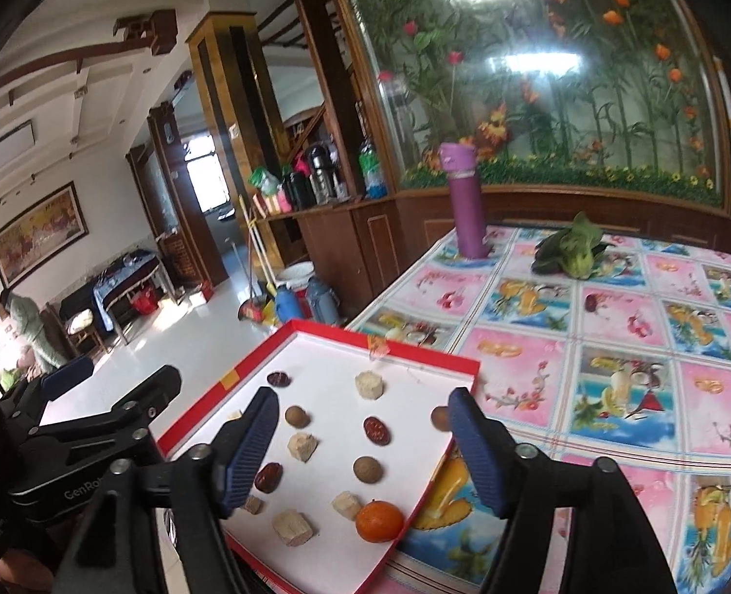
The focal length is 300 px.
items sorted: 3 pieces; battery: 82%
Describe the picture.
A gripper is held over a red-edged white tray of small food items beside a table with a colorful tablecloth, in a room with wooden pillars.

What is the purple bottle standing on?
The purple bottle is standing on the table with the patterned tablecloth.

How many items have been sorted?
3 pieces

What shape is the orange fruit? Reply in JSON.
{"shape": "round"}

Determine the distance from the orange at x=380, y=521 to the leafy green vegetable at x=570, y=253. No need to be exact.
about 44 centimeters

